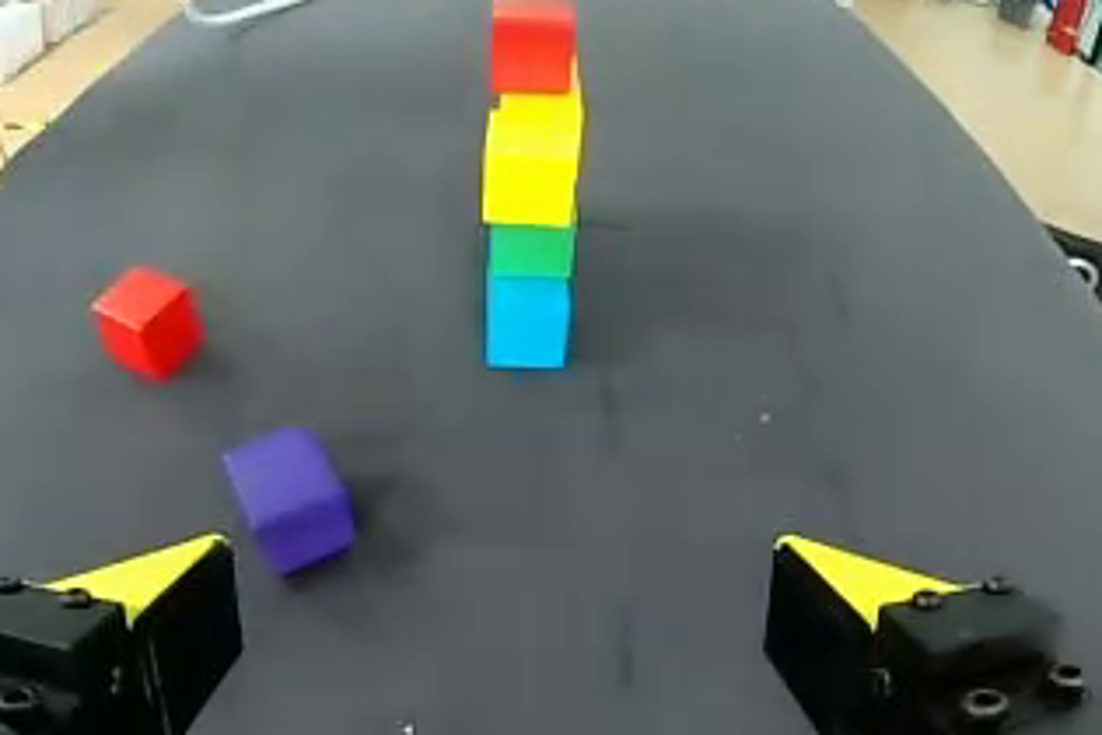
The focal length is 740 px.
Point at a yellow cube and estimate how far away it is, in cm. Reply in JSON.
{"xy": [526, 155], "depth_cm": 24.0}
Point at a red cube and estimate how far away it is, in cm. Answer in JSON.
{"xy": [145, 316], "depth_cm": 25.3}
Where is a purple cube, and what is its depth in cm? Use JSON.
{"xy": [292, 498], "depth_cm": 19.5}
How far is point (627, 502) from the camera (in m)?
0.23
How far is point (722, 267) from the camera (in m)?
0.34
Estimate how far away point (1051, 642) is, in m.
0.06
